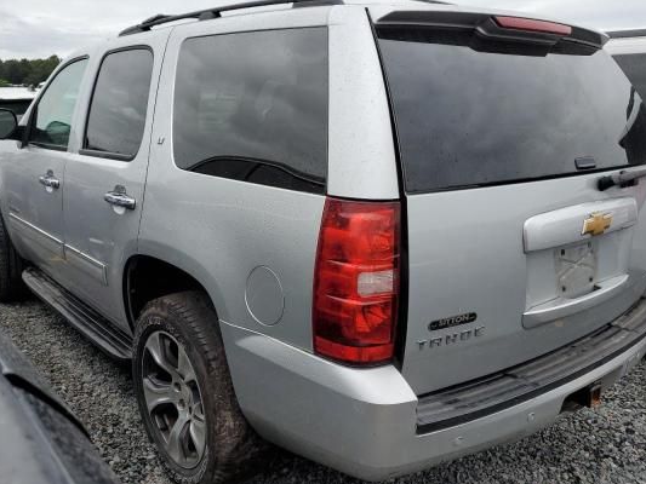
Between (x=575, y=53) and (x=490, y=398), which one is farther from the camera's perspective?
(x=575, y=53)

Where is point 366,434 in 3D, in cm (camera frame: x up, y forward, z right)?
(-55, 164, 12)

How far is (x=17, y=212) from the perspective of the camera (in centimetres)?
392

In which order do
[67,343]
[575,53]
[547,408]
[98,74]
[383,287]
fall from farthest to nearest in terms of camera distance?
[67,343]
[98,74]
[575,53]
[547,408]
[383,287]

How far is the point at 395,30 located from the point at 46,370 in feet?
9.32

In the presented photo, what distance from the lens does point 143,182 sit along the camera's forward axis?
2.42m

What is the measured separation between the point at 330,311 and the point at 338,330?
0.20 feet

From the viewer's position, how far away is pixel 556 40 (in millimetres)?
2165

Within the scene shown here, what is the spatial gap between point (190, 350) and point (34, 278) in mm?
2295

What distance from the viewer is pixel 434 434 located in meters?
1.71

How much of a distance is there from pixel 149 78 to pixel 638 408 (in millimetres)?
3011

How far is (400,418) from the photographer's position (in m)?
1.64

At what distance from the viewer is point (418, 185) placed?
5.53ft

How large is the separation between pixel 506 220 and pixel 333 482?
1.38 m

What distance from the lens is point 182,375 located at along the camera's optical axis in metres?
2.32

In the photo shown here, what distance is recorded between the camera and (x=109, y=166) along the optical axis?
2.70 metres

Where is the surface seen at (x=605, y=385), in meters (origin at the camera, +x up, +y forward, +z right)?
(-0.55, 2.23, 1.09)

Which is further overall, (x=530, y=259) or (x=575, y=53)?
(x=575, y=53)

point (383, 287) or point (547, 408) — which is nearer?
point (383, 287)

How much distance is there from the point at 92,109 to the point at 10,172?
4.23 ft

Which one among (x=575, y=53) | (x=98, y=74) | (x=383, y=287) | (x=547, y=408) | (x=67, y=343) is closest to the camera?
(x=383, y=287)

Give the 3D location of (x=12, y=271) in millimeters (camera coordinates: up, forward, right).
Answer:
(-222, 4316, -2310)

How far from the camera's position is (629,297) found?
2473 mm
